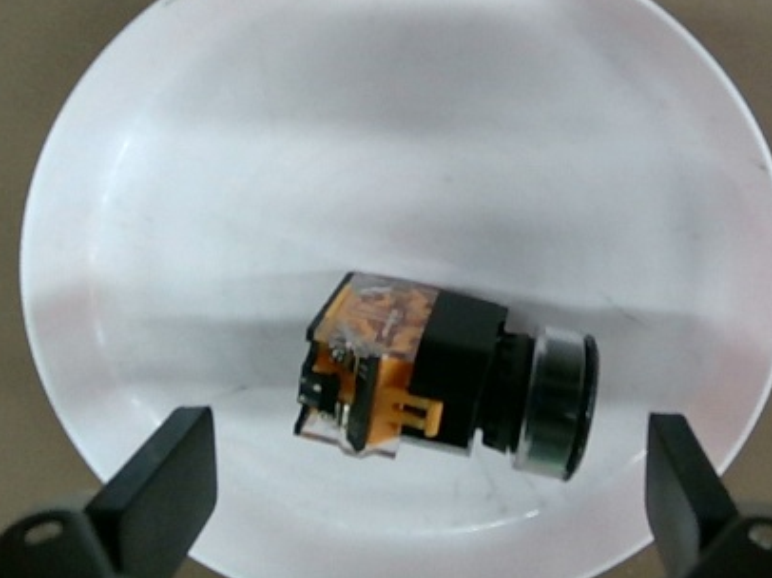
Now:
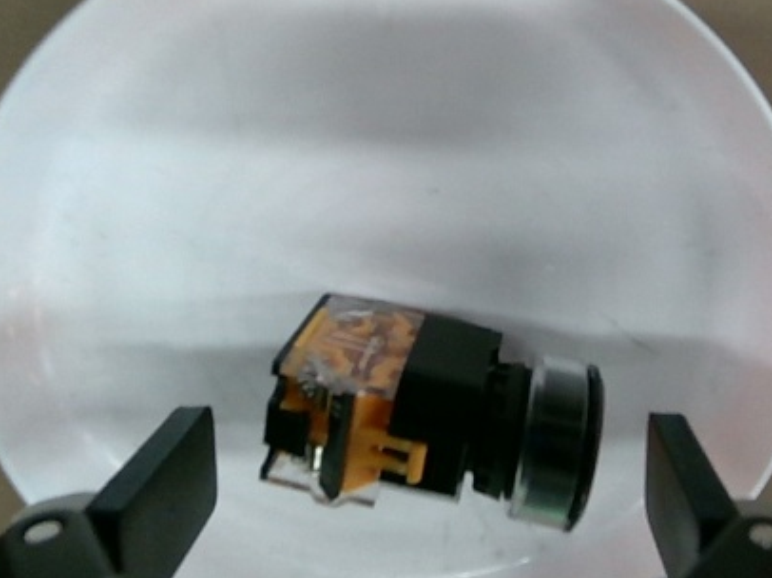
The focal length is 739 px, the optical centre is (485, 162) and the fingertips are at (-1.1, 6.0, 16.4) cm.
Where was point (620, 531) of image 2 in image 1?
[615, 485]
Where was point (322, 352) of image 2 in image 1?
[349, 322]
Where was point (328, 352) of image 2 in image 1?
[354, 322]
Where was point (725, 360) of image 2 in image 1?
[708, 333]
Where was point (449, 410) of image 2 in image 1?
[462, 373]
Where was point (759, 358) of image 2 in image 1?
[738, 332]
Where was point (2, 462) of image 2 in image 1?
[61, 420]
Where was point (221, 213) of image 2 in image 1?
[256, 199]
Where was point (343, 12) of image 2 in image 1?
[368, 20]
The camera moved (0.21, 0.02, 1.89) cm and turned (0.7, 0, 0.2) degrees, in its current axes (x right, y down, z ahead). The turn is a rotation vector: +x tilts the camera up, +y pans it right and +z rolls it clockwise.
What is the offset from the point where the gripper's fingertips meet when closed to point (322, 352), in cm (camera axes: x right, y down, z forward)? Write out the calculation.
In image 1: (349, 322)
Lens distortion: small
Without the rotation = (349, 322) rotated by (-0.7, 0, -0.2) degrees = (349, 332)
Parallax in x = 349 − 322 = 27 px
Pixels from centre = 349 − 485 = -136 px
Depth = (focal length × move right − pixels from centre × move ahead) ÷ parallax = (739 × 0.21 − (-136) × 1.89) ÷ 27 = (155.19 − (-257.04)) ÷ 27 = 412.23 ÷ 27 = 15.3 cm
Right of the camera = (x − centre x) × depth ÷ focal length = (322 − 485) × 15.3 ÷ 739 = -3.4 cm
Down from the camera = (y − centre y) × depth ÷ focal length = (352 − 162) × 15.3 ÷ 739 = 3.9 cm
From the fingertips = (right, down, depth) − fingertips = (-3.4, 3.9, 15.3) − (-1.1, 6.0, 16.4) = (-2.3, -2.1, -1.1) cm
Between the fingers? no
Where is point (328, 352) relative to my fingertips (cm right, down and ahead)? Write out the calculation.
In image 1: (354, 322)
Lens distortion: small
Without the rotation = (354, 322) rotated by (-0.7, 0, -0.2) degrees = (354, 332)
Parallax in x = 354 − 328 = 26 px
Pixels from centre = 354 − 485 = -131 px
Depth = (focal length × move right − pixels from centre × move ahead) ÷ parallax = (739 × 0.21 − (-131) × 1.89) ÷ 26 = (155.19 − (-247.59)) ÷ 26 = 402.78 ÷ 26 = 15.5 cm
Right of the camera = (x − centre x) × depth ÷ focal length = (328 − 485) × 15.5 ÷ 739 = -3.3 cm
Down from the camera = (y − centre y) × depth ÷ focal length = (352 − 162) × 15.5 ÷ 739 = 4.0 cm
From the fingertips = (right, down, depth) − fingertips = (-3.3, 4.0, 15.5) − (-1.1, 6.0, 16.4) = (-2.2, -2.0, -0.9) cm
Between the fingers? no
